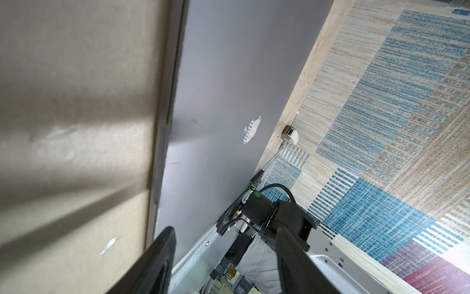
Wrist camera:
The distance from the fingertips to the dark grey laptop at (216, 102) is 3 inches.
